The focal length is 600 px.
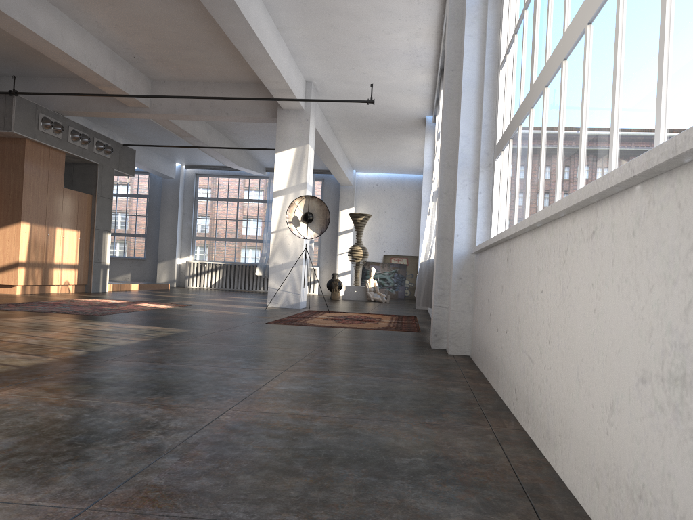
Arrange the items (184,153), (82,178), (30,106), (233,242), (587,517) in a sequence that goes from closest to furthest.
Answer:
(587,517) → (30,106) → (82,178) → (184,153) → (233,242)

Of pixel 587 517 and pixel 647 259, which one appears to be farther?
pixel 587 517

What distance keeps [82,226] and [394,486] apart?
12300 millimetres

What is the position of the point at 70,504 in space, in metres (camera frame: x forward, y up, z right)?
(1.46, -0.56, -0.73)

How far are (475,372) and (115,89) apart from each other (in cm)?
842

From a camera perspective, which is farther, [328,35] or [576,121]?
[328,35]

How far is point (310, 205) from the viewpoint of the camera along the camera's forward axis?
32.9ft

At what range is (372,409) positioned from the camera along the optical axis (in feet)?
8.83

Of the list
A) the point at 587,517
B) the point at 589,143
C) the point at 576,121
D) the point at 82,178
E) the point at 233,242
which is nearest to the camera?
the point at 587,517

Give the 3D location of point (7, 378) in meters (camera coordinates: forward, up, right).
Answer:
(2.96, -0.52, -1.80)

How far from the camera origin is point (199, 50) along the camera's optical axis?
30.3ft

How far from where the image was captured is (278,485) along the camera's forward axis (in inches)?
65.5

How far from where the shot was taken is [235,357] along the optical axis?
4.08 meters

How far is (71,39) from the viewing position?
833 centimetres

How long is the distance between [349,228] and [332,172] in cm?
281

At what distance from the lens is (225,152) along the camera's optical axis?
49.7 ft

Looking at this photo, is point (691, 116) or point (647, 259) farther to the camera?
point (691, 116)

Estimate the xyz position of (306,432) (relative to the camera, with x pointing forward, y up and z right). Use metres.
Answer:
(2.24, -0.59, -0.25)

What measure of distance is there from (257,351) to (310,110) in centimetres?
691

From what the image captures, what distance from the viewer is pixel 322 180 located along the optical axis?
19407 millimetres

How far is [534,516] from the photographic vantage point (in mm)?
1527

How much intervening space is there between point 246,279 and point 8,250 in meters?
9.13

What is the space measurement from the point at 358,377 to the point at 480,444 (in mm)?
1425
